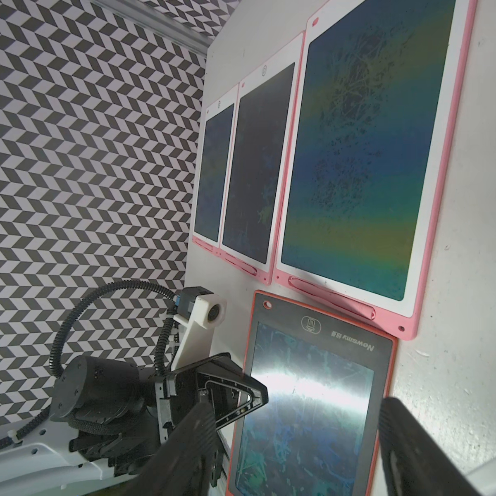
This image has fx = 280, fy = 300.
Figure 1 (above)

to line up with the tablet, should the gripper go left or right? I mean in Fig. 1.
Right.

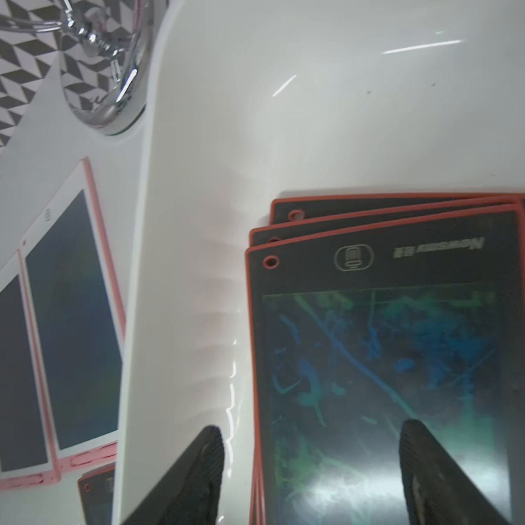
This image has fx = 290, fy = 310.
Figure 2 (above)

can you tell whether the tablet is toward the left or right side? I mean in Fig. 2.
Right.

